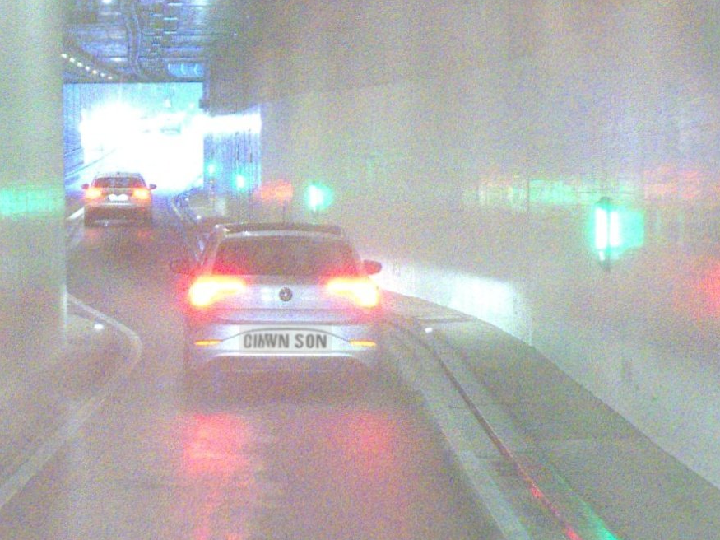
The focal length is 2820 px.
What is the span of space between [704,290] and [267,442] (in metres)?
6.20

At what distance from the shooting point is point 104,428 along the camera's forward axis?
21.0 m

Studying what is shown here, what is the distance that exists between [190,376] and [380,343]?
1606mm

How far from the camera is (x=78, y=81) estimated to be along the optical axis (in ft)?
92.7

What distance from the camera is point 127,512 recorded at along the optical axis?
15.8 metres

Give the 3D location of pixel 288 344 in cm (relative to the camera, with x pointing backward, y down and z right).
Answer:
(-2301, 60, -59)

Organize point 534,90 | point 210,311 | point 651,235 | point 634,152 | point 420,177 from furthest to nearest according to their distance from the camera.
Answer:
point 420,177, point 534,90, point 210,311, point 634,152, point 651,235

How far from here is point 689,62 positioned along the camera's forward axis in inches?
719

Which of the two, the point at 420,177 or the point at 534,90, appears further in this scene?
the point at 420,177

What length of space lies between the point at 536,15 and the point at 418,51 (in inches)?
398

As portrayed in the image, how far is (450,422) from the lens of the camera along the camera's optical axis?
2277 cm

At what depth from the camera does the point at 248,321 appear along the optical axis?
23.1 meters

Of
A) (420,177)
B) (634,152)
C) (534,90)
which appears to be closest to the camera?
(634,152)

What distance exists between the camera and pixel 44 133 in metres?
24.8

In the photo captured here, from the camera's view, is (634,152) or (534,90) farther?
(534,90)

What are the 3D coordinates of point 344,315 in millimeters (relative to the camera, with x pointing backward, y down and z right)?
(-23069, 370, -131)

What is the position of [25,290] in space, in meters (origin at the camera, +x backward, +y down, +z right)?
(-23.02, 0.17, -2.73)

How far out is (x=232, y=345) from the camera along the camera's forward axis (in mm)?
23072

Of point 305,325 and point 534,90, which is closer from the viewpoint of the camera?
point 305,325

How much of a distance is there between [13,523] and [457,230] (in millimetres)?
22979

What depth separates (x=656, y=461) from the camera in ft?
59.4

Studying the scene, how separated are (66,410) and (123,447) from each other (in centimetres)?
272

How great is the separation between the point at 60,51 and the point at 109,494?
412 inches
